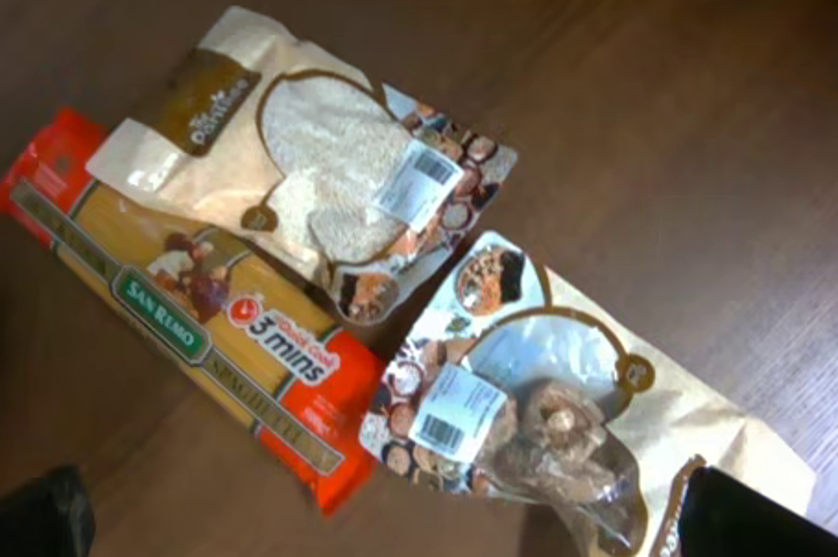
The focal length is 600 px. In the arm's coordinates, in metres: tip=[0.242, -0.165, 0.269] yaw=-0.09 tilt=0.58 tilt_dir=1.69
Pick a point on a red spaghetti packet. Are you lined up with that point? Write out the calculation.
Red spaghetti packet: at (264, 351)
Going straight down, the gripper lands at: (448, 400)
Gap right in the picture ≈ -0.108 m
Gap up in the picture ≈ 0.026 m
Picture right, in the arm's axes = (cos(yaw), sin(yaw)) = (cos(-0.09), sin(-0.09)) = (0.996, -0.090)
Picture up, in the arm's axes = (-sin(yaw), cos(yaw)) = (0.090, 0.996)
Move = gap right × picture right + gap up × picture up = -0.108 × (0.996, -0.090) + 0.026 × (0.090, 0.996) = (-0.105, 0.036) m
Target = tip + move = (0.242, -0.165) + (-0.105, 0.036) = (0.137, -0.129) m
Length of the move = √((-0.105)² + 0.036²) = 0.111 m
Lined up (within 0.02 m)? 0.111 ≥ 0.02, so no
